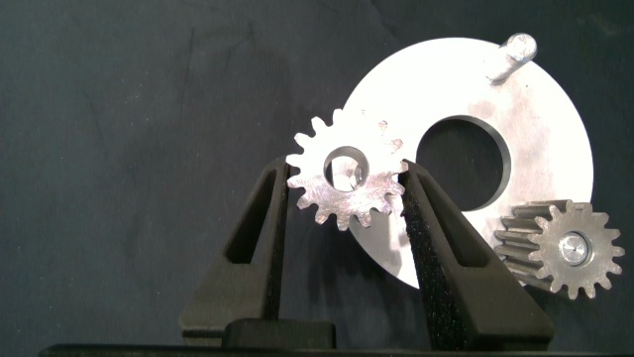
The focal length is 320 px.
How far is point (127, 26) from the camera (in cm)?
17.9
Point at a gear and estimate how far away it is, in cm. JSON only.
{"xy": [558, 249], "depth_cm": 13.5}
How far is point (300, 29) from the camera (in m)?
0.181
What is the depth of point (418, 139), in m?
0.167
